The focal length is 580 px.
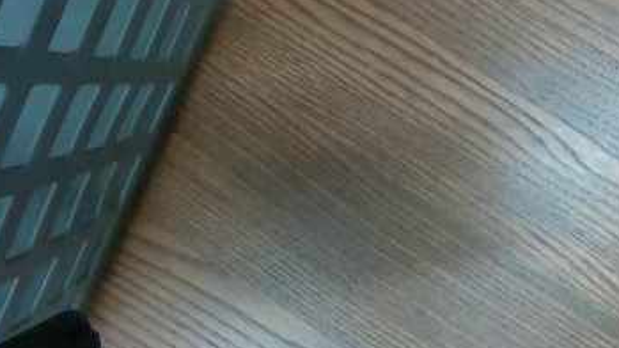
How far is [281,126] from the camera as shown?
0.308 meters

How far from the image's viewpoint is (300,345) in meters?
0.319

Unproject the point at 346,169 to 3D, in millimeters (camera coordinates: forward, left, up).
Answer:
(302, -20, 2)

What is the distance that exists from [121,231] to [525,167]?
0.215 m

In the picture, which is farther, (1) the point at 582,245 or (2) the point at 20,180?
(1) the point at 582,245

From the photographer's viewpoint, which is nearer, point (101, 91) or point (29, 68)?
point (29, 68)

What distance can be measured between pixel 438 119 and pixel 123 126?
14.6cm

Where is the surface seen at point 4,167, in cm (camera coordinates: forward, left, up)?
(17.5, 8.3, 0.2)

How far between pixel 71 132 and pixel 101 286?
0.161 meters

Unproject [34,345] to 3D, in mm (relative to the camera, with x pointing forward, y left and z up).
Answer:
(87, 37, -23)

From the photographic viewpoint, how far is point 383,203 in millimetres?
299

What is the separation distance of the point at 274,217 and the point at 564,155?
0.154 meters

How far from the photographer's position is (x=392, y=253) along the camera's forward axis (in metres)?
0.301

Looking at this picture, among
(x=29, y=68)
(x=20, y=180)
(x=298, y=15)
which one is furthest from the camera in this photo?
(x=298, y=15)

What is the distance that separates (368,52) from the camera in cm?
29.2

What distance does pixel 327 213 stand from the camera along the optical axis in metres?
0.307

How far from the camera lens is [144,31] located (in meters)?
0.217

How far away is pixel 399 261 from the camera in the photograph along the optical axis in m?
0.301

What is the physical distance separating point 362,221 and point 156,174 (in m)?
0.114

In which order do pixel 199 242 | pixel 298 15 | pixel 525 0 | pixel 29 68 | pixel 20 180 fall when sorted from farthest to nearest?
pixel 199 242
pixel 298 15
pixel 525 0
pixel 20 180
pixel 29 68

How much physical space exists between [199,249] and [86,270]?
59mm

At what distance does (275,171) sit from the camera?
1.021ft

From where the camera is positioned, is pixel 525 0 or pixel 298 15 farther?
pixel 298 15
